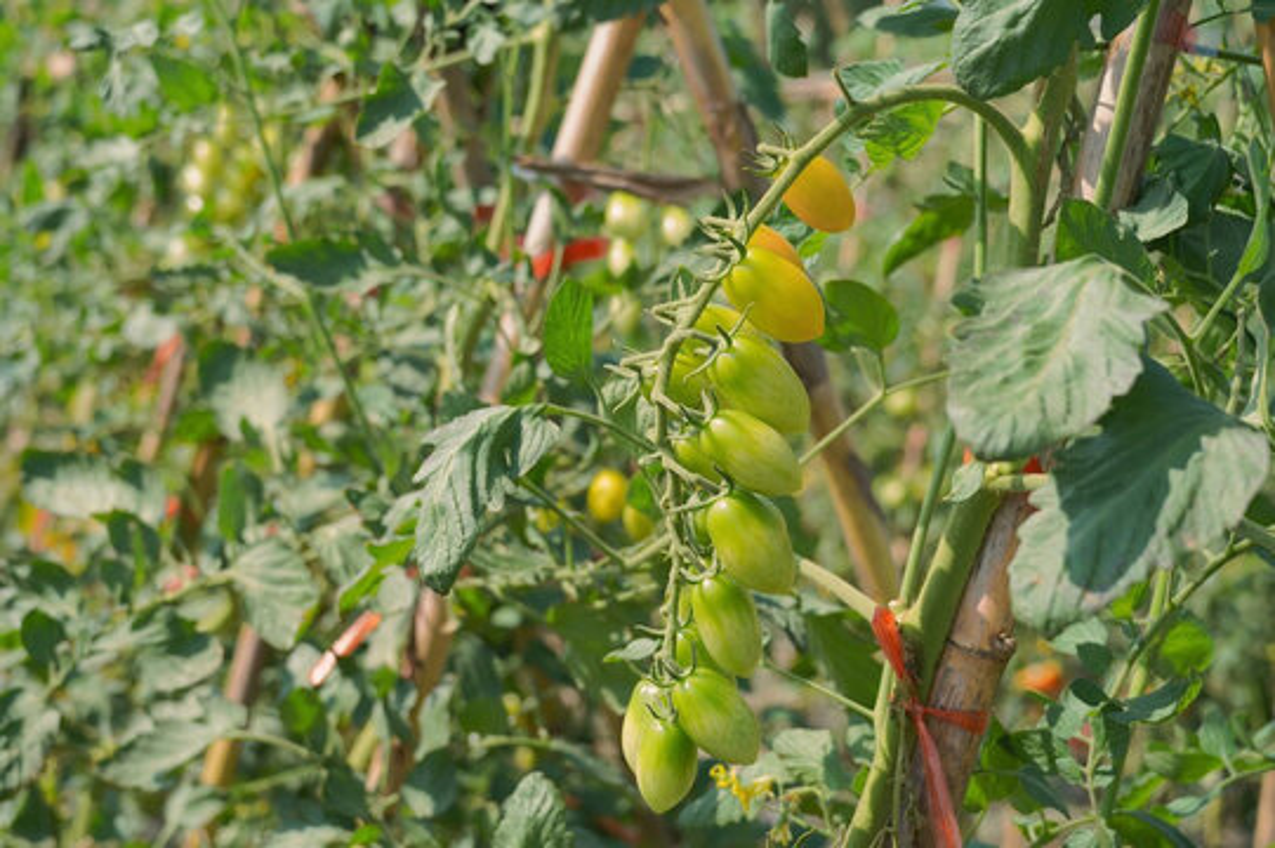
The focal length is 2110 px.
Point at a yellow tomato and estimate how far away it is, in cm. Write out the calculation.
Position in the image: (776, 297)
Endpoints: (738, 265), (821, 333)
Span in pixels = √((821 − 738)² + (333 − 265)²) = 107 px
True span ≈ 4.0 cm
Distance = focal length × true span / span in pixels = 2110 × 4.0 / 107 = 78.9 cm
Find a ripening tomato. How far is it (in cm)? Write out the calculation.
Position in the image: (750, 453)
Endpoints: (708, 422), (800, 486)
Span in pixels = √((800 − 708)² + (486 − 422)²) = 112 px
True span ≈ 4.0 cm
Distance = focal length × true span / span in pixels = 2110 × 4.0 / 112 = 75.4 cm
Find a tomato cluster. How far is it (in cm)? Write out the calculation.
Position in the image: (741, 505)
Endpoints: (670, 806), (816, 161)
Span in pixels = √((816 − 670)² + (806 − 161)²) = 661 px
True span ≈ 24.2 cm
Distance = focal length × true span / span in pixels = 2110 × 24.2 / 661 = 77.2 cm
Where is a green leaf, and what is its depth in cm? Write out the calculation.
Position in the image: (1132, 500)
Endpoints: (1014, 606), (1226, 415)
Span in pixels = √((1226 − 1014)² + (606 − 415)²) = 285 px
True span ≈ 9.1 cm
Distance = focal length × true span / span in pixels = 2110 × 9.1 / 285 = 67.4 cm
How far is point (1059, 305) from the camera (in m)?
0.69
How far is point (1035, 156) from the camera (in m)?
0.83
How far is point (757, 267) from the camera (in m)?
0.78
